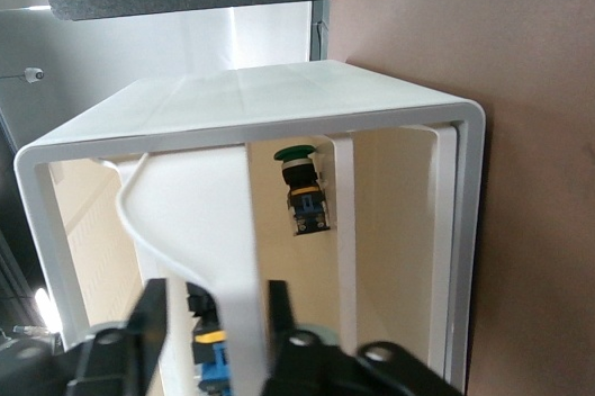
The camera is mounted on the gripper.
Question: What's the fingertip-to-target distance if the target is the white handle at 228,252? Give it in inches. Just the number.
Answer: 1.1

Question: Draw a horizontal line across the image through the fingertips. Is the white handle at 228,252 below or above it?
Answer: above

